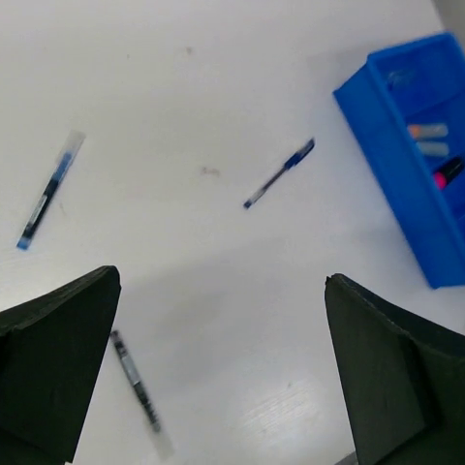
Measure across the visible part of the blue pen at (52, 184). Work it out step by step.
Actual size ≈ 14.1 cm
Endpoints: (21, 248), (79, 131)
Apparent size = √((79 − 21)² + (248 − 131)²) = 131 px
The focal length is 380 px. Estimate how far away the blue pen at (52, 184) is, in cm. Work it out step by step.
Depth = focal length × actual size ÷ apparent size = 380 × 14.1 ÷ 131 = 40.9 cm
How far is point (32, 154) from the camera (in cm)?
39.9
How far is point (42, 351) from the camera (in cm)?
9.3
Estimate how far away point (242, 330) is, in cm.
44.5
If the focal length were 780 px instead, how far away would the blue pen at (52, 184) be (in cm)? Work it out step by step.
Depth = focal length × actual size ÷ apparent size = 780 × 14.1 ÷ 131 = 84.0 cm
